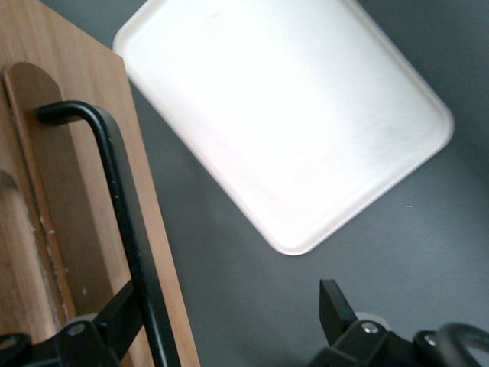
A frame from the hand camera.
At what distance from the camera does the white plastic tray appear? ~0.379 m
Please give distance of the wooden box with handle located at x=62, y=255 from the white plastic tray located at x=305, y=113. ~0.319 m
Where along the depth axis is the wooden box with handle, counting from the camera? ~0.129 m
